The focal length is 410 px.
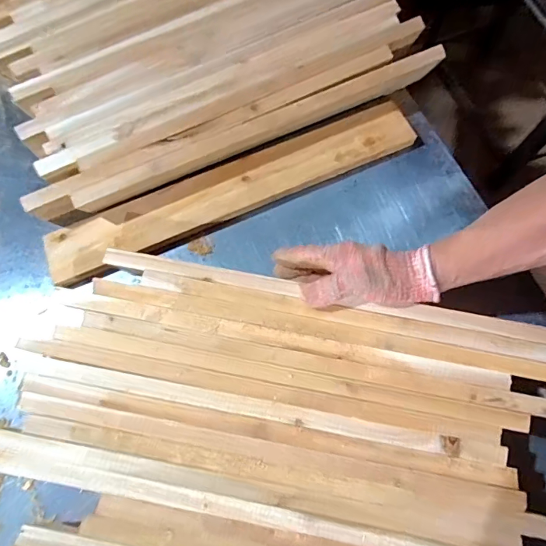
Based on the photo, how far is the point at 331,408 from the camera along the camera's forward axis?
16.35 inches

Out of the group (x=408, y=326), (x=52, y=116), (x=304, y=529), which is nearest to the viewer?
(x=304, y=529)

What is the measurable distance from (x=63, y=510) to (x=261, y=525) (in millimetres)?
228

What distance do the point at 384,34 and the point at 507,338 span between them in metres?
0.41

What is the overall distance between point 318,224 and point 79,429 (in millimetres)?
363

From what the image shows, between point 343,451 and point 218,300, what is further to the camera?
point 218,300

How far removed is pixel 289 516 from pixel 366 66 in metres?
0.53

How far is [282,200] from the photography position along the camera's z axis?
21.46 inches

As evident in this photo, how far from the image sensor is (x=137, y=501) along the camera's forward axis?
38.6 centimetres

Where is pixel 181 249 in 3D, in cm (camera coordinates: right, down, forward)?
(-11.9, -3.1, 53.4)

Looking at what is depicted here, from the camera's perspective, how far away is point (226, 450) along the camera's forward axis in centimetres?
40.4

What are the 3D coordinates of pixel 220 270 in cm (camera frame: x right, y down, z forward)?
(-5.7, -0.2, 45.0)

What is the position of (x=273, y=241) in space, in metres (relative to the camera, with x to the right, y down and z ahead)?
(0.000, -0.042, 0.543)

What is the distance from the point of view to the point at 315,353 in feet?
1.41

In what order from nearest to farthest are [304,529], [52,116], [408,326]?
[304,529]
[408,326]
[52,116]

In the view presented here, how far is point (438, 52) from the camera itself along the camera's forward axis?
0.53 metres

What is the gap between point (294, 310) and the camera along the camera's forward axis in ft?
1.44

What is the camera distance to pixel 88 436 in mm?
407

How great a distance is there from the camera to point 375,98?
0.59 meters

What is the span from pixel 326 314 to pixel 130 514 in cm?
26.6

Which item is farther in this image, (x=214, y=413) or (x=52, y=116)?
(x=52, y=116)

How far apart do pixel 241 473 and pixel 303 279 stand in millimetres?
222
